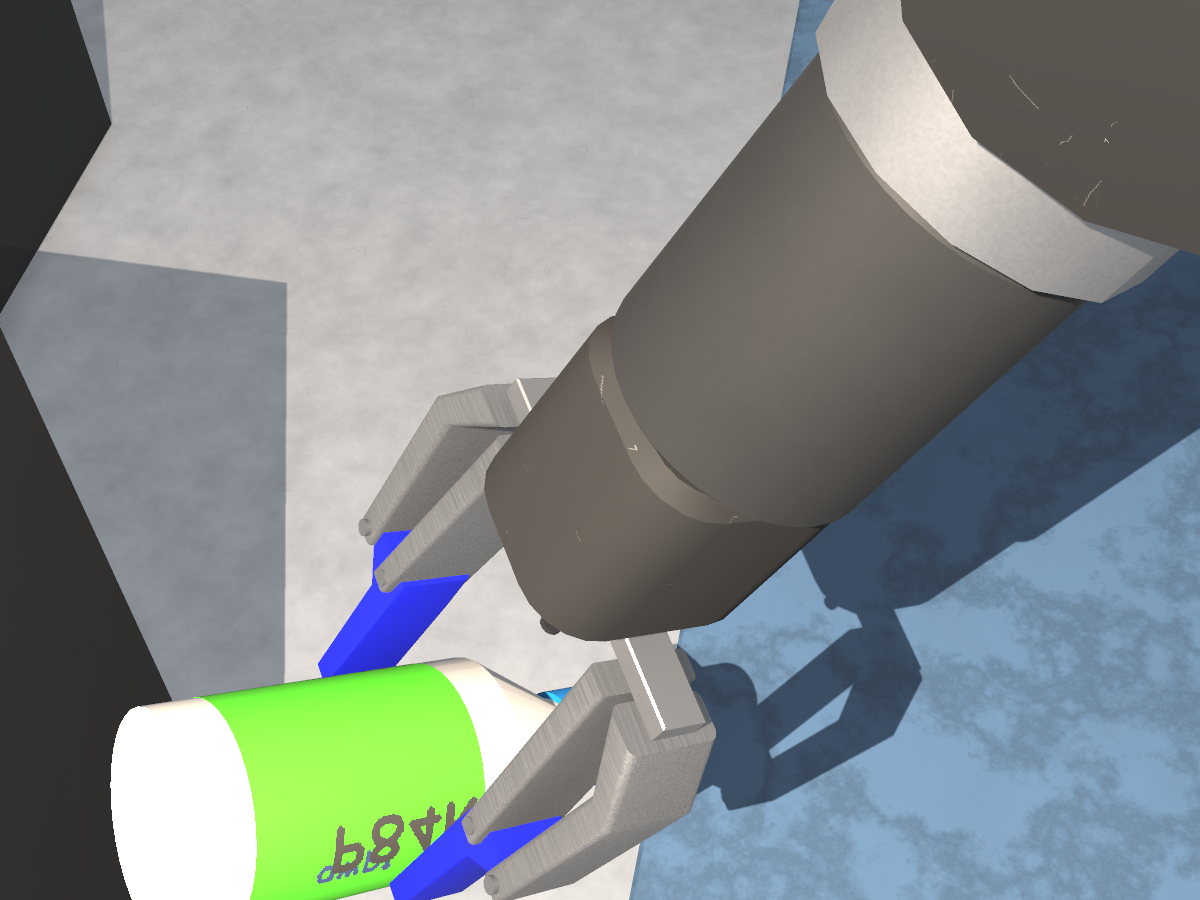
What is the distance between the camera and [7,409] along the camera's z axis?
3.023 ft

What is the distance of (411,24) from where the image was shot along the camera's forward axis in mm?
2576

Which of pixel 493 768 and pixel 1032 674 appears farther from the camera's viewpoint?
pixel 1032 674

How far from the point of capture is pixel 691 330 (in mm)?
275

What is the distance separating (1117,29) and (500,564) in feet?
5.684

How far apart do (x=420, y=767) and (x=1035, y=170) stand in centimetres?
25.0

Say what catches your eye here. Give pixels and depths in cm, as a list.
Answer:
- bottle [310,779]: 39.2 cm

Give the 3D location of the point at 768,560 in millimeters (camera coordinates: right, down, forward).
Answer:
(34, 23, 322)

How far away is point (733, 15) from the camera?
2576mm

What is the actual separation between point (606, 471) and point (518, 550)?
3.5cm

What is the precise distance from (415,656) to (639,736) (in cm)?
152.7

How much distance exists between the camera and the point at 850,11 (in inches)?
9.49

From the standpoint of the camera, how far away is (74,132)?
91.18 inches

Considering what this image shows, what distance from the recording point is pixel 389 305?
7.159 ft

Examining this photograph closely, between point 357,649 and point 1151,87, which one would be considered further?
point 357,649

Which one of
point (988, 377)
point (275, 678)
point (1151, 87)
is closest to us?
point (1151, 87)

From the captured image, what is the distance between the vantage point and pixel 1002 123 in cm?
21.5

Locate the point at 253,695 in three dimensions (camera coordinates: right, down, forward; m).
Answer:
(-0.089, 0.063, 0.407)
